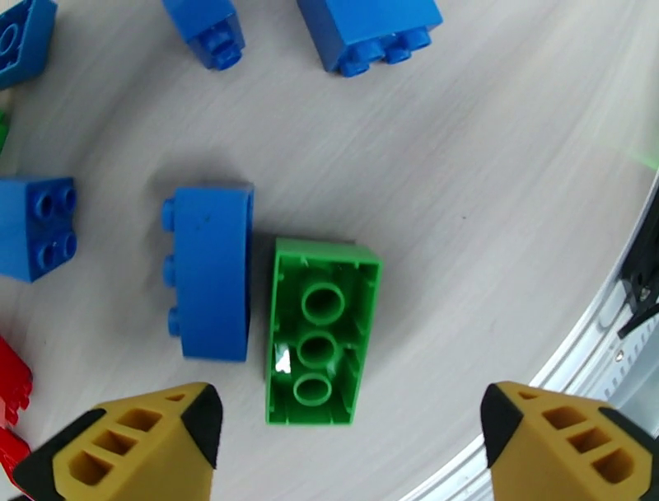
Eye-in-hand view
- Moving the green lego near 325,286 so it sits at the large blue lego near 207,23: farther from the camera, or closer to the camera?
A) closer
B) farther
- A
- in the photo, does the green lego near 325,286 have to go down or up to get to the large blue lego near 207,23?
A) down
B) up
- B
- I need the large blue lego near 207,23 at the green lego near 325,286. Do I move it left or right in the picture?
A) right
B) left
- A
